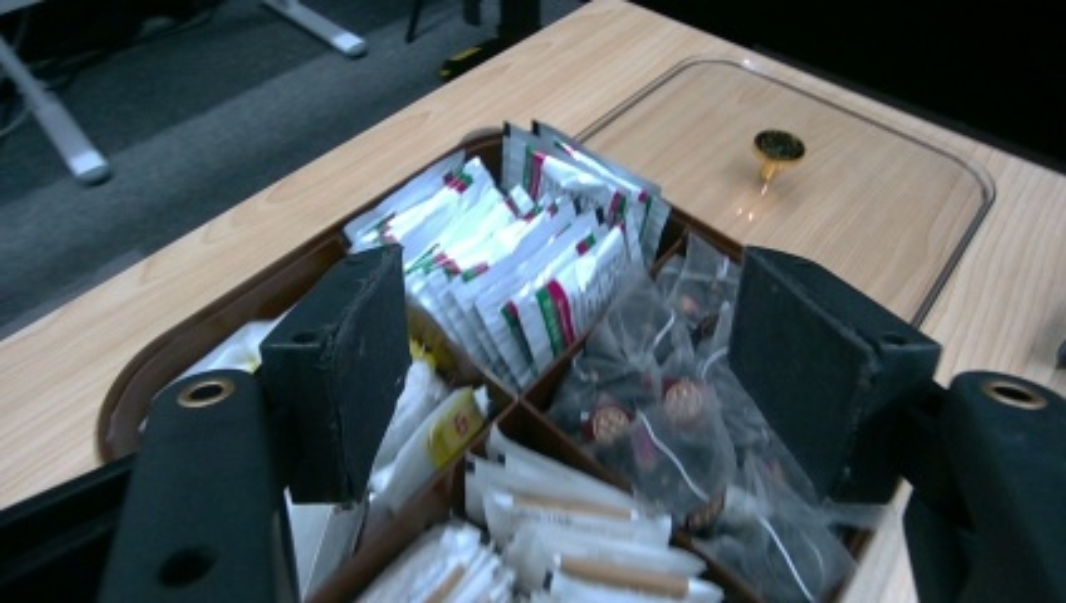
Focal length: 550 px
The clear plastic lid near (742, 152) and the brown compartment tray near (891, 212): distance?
Best guess: 4.2 inches.
